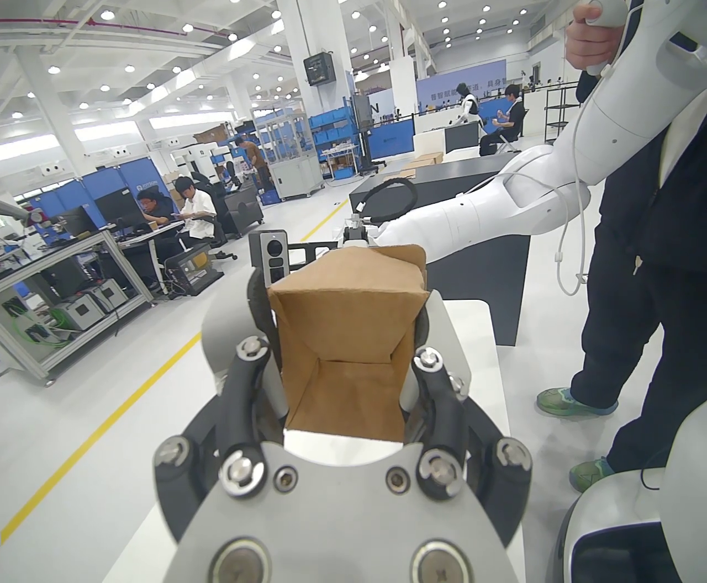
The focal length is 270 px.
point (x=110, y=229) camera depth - 2.5 m
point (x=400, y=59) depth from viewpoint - 5.3 m
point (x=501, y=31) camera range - 5.4 m
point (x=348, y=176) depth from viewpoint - 5.2 m
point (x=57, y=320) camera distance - 2.2 m
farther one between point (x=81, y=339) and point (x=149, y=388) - point (x=81, y=339)
